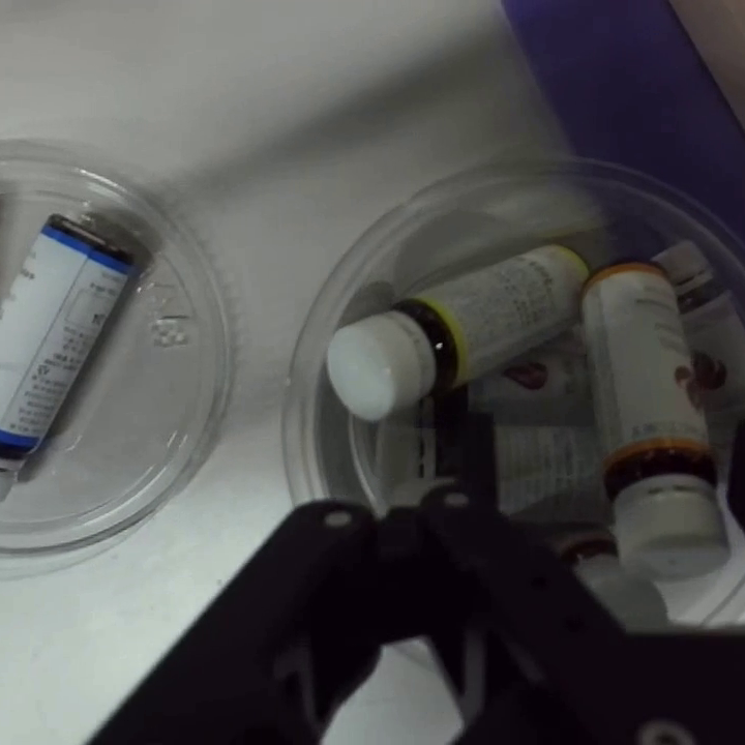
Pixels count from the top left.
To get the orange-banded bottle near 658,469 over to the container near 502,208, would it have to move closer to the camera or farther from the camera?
farther
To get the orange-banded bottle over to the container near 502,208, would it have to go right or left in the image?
left
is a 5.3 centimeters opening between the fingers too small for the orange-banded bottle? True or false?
false
